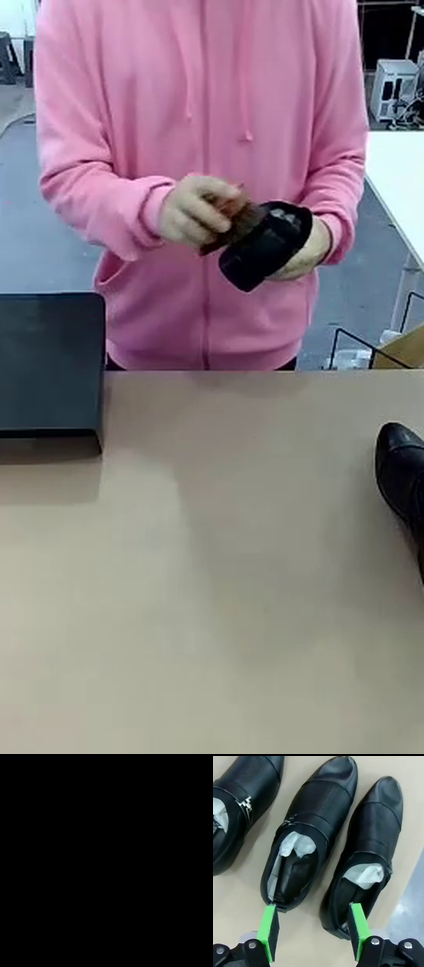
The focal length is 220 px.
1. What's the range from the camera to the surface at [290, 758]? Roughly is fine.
0.36 m.
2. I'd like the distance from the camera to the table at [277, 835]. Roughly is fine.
0.29 m.
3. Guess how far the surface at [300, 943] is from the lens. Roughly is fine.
0.37 m.
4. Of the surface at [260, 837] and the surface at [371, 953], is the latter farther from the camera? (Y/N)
N.
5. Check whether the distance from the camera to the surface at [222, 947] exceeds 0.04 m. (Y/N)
Y.
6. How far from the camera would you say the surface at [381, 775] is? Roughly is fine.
0.37 m.
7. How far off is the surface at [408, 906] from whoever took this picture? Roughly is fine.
1.32 m.
